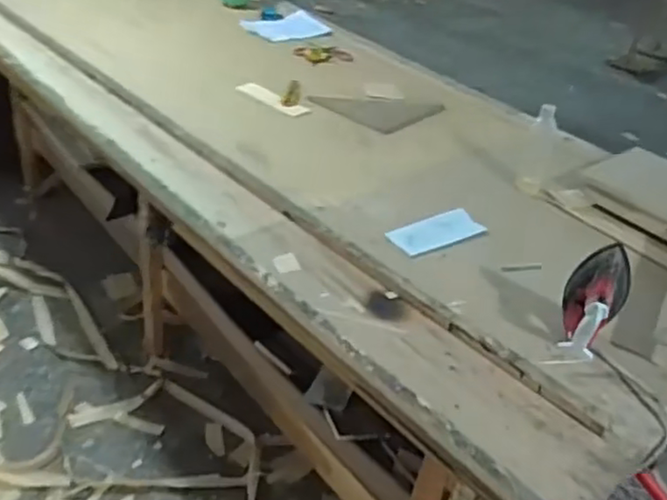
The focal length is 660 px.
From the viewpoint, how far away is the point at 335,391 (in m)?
1.448

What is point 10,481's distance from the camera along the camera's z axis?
1804 millimetres

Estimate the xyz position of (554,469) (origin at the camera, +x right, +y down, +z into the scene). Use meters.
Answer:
(0.343, 0.341, 1.015)

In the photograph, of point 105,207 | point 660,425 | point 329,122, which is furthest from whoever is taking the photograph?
point 105,207

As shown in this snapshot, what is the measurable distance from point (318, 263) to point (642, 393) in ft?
2.133

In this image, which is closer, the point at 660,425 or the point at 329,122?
the point at 660,425

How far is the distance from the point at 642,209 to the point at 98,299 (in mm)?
1846

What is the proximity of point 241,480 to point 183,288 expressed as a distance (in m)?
0.587

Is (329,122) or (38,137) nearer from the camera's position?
(329,122)

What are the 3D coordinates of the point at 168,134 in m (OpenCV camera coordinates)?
(-0.444, -0.312, 1.762)

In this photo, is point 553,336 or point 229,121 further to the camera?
point 229,121

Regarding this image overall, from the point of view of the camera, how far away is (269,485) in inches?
71.07

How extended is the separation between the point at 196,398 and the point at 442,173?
1108mm

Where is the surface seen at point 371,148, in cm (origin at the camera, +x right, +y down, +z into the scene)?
(10.6, -28.3, 181.7)

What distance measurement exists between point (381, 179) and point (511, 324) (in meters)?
0.597

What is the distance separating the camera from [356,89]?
204.6cm

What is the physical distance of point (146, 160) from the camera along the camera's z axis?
160.4 cm

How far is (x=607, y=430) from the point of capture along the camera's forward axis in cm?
104.0

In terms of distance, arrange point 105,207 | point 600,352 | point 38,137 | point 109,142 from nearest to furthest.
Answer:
point 600,352, point 109,142, point 105,207, point 38,137

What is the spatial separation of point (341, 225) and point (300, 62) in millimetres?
1024

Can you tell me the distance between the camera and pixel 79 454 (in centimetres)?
189.7

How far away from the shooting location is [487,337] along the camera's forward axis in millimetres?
1197

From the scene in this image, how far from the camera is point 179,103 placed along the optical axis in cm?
201.0
